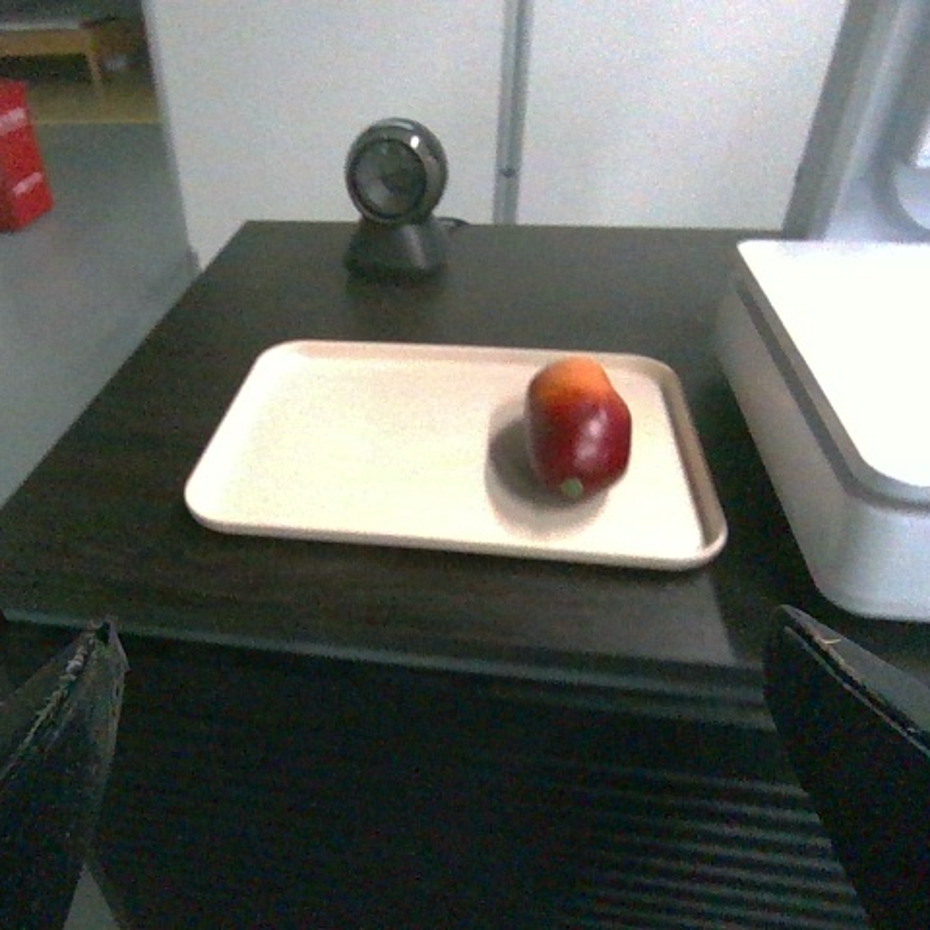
For my lab report, what is the width of the mango? Tell me briefly.
Answer:
Approximately 2in.
So how far away from us is the mango in this picture? Tell me briefly.
Answer:
17in, roughly.
please estimate depth for the tray
Answer in a sentence.
Answer:
I'd say 20in.
